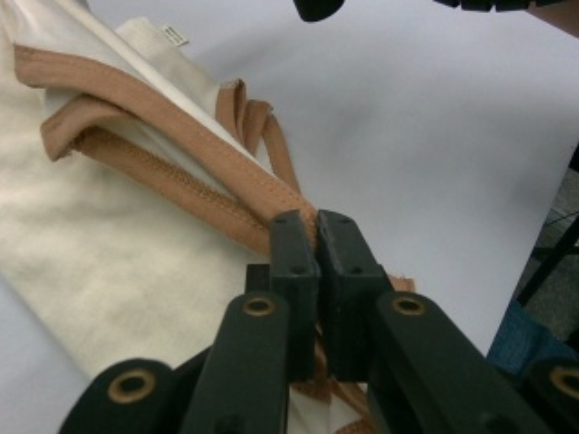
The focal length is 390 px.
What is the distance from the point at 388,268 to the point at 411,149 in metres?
0.09

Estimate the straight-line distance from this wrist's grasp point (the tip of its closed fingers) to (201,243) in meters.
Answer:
0.07

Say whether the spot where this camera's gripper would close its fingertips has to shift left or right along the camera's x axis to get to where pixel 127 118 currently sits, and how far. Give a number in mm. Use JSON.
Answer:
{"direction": "left", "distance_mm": 67}

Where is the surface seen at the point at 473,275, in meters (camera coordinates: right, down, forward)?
(0.092, 0.029, 0.199)

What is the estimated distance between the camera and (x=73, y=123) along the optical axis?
0.15 m

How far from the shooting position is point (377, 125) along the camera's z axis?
0.24 meters

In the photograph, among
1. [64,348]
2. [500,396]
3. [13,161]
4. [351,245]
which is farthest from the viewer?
[13,161]

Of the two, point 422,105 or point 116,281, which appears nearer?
point 116,281

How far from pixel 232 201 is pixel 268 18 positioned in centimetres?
18.5

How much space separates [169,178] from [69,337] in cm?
6.9

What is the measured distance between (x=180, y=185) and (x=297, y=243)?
0.231 feet

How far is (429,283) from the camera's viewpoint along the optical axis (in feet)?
0.63

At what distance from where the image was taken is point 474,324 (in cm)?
18.5

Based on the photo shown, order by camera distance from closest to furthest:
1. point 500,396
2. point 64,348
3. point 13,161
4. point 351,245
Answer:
point 500,396 → point 351,245 → point 64,348 → point 13,161

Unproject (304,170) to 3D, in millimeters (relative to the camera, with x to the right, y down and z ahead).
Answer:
(8, -25, 211)

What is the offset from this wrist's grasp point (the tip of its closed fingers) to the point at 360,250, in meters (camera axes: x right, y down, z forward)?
(0.010, 0.001, -0.021)

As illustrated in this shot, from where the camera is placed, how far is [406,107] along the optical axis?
0.851 ft

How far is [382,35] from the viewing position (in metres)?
0.30

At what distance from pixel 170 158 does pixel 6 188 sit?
7.6cm

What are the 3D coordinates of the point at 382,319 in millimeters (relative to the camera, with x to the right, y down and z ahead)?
(16, 18, 69)

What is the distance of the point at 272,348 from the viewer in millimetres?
61

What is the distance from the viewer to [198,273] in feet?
0.52

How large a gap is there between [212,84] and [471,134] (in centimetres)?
16.8

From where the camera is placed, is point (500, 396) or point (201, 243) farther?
point (201, 243)

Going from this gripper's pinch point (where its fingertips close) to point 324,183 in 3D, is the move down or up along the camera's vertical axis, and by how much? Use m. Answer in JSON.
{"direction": "up", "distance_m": 0.024}

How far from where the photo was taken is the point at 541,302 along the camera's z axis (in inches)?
38.14

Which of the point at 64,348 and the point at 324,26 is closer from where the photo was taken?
the point at 64,348
